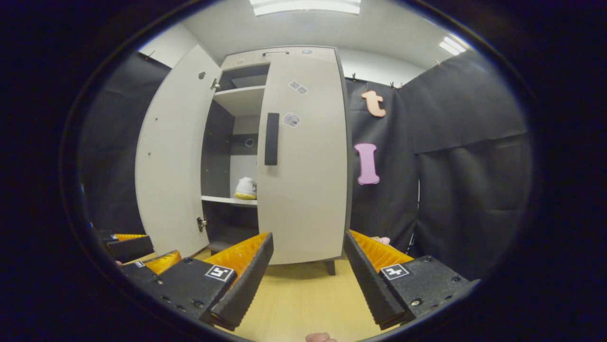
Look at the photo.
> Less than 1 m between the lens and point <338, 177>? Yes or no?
yes
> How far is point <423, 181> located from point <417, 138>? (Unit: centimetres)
36
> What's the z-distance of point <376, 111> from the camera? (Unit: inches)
37
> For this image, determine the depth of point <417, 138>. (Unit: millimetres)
863
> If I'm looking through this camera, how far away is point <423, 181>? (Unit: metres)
0.85
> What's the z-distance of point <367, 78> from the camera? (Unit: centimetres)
100
